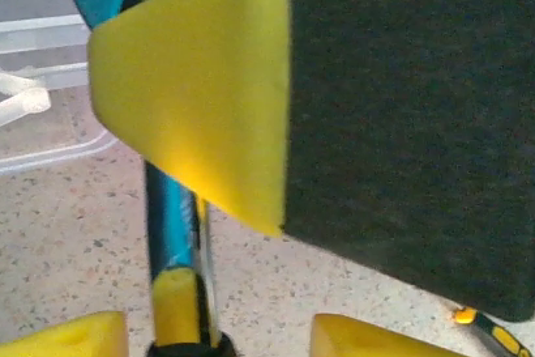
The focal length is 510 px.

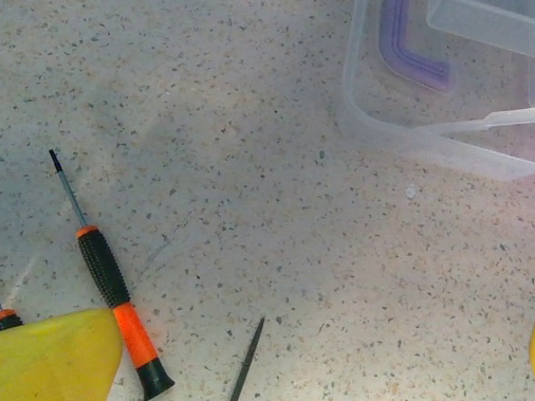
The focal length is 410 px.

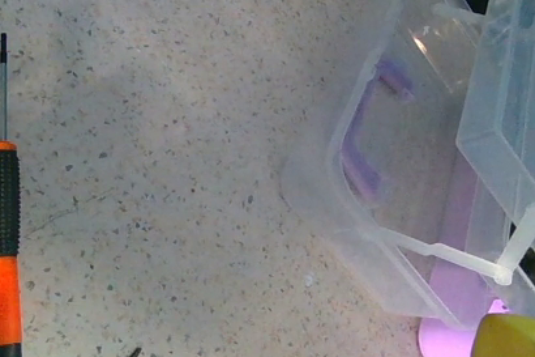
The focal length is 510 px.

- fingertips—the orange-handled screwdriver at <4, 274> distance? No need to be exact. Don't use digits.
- one hundred twenty-eight millimetres
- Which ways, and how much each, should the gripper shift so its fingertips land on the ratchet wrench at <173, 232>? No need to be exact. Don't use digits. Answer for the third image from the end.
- eight millimetres to the left, then twenty-one millimetres up, then five millimetres forward
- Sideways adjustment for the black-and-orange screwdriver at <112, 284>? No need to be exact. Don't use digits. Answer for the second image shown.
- one hundred nine millimetres to the left
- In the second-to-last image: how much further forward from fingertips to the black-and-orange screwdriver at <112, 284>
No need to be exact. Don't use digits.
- ninety-five millimetres
